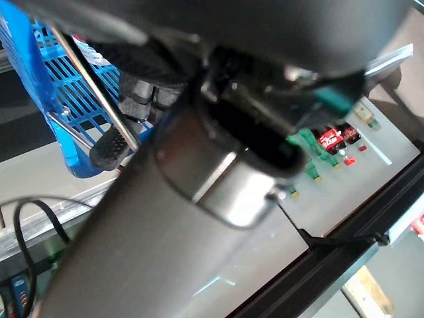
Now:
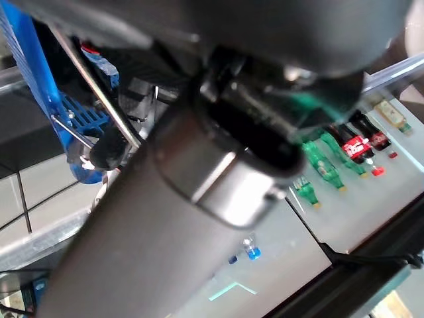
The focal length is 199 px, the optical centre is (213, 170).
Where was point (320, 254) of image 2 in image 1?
[299, 239]
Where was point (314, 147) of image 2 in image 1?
[292, 141]
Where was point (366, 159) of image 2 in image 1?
[339, 151]
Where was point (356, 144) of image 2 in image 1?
[330, 137]
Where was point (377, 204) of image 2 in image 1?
[349, 192]
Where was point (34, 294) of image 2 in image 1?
[13, 291]
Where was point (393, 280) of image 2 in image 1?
[363, 256]
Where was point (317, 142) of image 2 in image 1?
[295, 136]
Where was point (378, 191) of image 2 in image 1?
[349, 180]
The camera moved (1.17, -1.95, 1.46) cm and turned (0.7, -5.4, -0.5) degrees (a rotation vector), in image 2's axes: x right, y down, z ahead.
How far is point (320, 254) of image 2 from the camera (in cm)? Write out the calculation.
Match in image 1: (299, 239)
Lens distortion: small
Corrected for the turn = (299, 239) rotated by (-0.7, 5.4, 0.5) degrees = (322, 246)
Parallax in y = 246 − 254 = -8 px, too small to triangulate
Depth by eye ≈ 66.6 cm
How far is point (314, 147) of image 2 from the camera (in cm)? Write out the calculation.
Match in image 1: (292, 141)
Lens distortion: small
Corrected for the turn = (292, 141) rotated by (-0.7, 5.4, 0.5) degrees = (315, 143)
Parallax in y = 143 − 147 = -4 px, too small to triangulate
Depth by eye ≈ 79.5 cm
